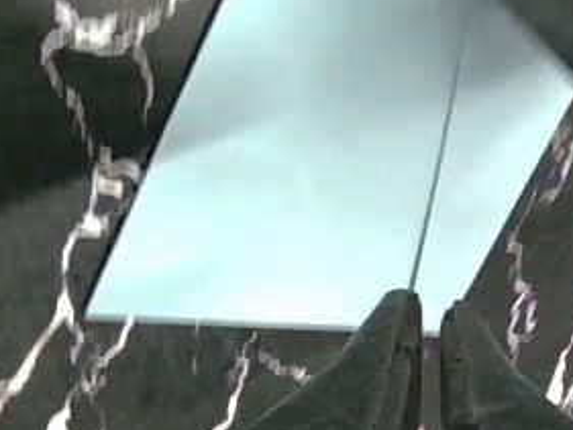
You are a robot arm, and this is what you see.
> Range to the spot at pixel (127, 225)?
17.9 cm
> Quick one: the spot at pixel (313, 261) or the spot at pixel (404, 345), which is farther out from the camera?
the spot at pixel (313, 261)
> From where this photo was taken, how far away is the spot at pixel (345, 231)?
21.1 cm
> Judging from the image, how far is the spot at pixel (404, 345) from the spot at pixel (467, 339)?
0.9 cm
> From where the camera sits, does the spot at pixel (51, 212) lie nearer than the spot at pixel (467, 339)?
no
